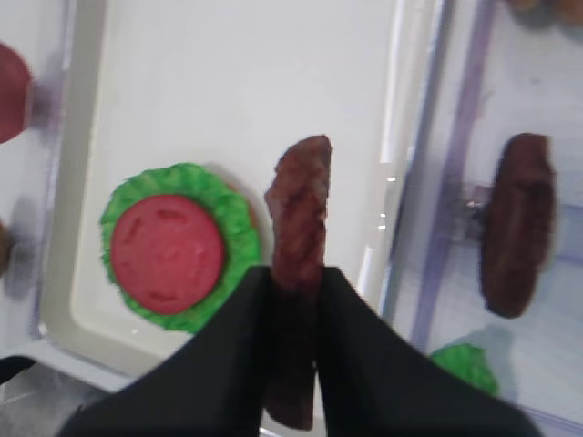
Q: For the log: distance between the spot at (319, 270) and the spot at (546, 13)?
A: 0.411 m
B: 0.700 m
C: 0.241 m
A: C
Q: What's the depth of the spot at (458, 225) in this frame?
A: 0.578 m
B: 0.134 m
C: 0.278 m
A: C
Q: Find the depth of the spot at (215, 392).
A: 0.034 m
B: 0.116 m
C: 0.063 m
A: C
